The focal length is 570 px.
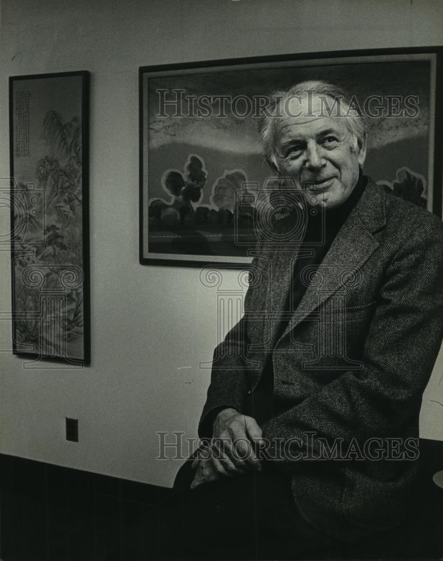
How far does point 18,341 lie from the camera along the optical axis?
1.57 metres

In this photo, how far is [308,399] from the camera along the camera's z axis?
1.26 m

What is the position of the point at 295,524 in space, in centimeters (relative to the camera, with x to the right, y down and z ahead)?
(17, 55, 127)

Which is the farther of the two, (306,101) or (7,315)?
(7,315)

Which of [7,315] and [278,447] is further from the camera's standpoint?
[7,315]

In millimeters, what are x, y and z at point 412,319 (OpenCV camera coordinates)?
(403, 82, 1192)

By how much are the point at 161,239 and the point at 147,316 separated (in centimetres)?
20

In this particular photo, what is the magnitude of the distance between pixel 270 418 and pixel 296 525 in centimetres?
24

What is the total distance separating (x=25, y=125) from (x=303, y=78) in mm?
751

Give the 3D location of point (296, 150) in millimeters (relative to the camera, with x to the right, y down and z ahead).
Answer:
(166, -288, 1248)

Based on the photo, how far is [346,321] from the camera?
1238 millimetres

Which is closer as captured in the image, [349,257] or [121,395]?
[349,257]

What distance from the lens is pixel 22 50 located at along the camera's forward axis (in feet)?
4.91

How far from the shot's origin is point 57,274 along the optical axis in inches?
59.6

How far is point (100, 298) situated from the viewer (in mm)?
1466

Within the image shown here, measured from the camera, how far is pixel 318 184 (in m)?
1.25

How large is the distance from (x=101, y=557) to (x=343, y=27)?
1424 mm

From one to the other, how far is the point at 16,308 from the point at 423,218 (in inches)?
42.6

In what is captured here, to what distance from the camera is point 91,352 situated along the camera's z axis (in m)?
1.48

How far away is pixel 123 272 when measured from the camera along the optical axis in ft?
4.69

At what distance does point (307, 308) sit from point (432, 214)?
1.10ft
